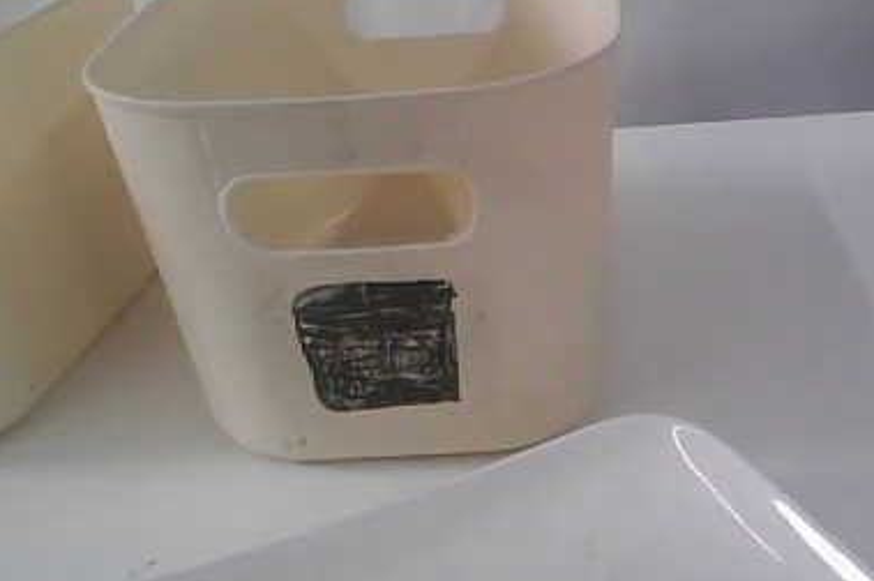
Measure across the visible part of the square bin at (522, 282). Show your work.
True size ≈ 14.6 cm
Opposite edges: (134, 199), (609, 199)
Size in pixels = 609 - 134 = 475 px
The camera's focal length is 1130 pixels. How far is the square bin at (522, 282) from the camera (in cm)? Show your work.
Depth = focal length * true size / size in pixels = 1130 * 14.6 / 475 = 34.7 cm
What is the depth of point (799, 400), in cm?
44.8
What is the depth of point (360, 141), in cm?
31.6
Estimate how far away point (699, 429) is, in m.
0.40
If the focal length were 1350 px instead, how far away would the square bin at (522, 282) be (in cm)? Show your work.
Depth = focal length * true size / size in pixels = 1350 * 14.6 / 475 = 41.5 cm
